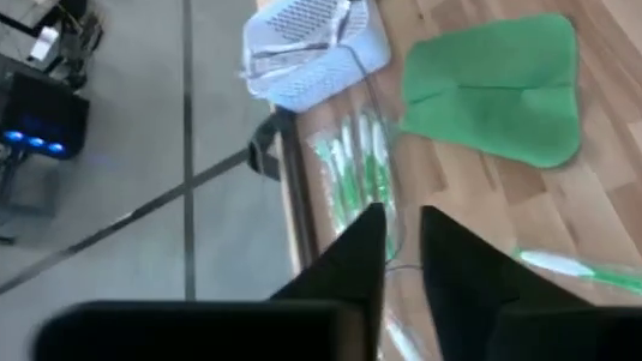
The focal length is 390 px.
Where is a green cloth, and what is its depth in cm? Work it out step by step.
Position in the image: (490, 74)
Opposite edges: (403, 97), (573, 89)
Size in pixels = sqrt((573 - 403)^2 + (97 - 89)^2) = 170 px
Actual size ≈ 18.7 cm
Distance from the camera = focal length * actual size / size in pixels = 390 * 18.7 / 170 = 42.9 cm
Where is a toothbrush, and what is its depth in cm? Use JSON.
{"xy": [636, 283], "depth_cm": 31.7}
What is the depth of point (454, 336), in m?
0.077
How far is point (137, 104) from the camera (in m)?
2.618
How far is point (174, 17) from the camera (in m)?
2.747
